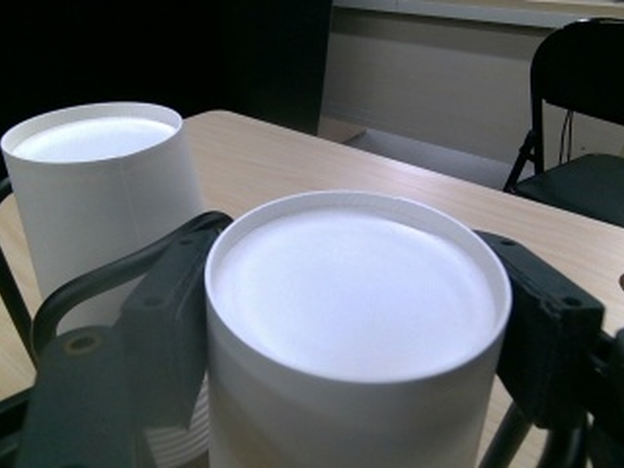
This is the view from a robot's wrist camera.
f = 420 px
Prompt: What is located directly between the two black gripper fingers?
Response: A white cylindrical object

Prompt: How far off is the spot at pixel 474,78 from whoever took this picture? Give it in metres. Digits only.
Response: 1.38

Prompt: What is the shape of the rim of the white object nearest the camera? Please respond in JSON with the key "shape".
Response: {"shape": "circular"}

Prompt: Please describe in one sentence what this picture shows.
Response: A black gripper is positioned around a white cylindrical object, with a second similar object beside it, near a light wooden table and a black chair.

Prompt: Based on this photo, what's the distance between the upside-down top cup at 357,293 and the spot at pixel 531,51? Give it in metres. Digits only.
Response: 1.44

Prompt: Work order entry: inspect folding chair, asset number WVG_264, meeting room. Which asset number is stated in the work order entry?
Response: WVG_264

